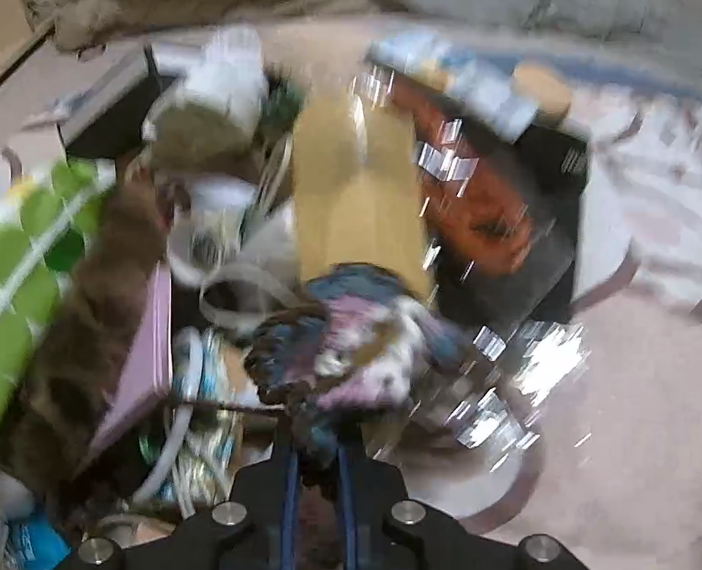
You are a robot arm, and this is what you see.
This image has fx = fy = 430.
<question>Which one is less deep in the scene, the yellow-brown envelope or the spot at pixel (543, 559)?</question>
<answer>the spot at pixel (543, 559)</answer>
<question>How far are the spot at pixel (483, 561) and the spot at pixel (536, 471) from each other?</question>
<answer>14.3 cm</answer>
<question>camera to the spot at pixel (209, 223) distance pls</question>
<answer>19.7 cm</answer>
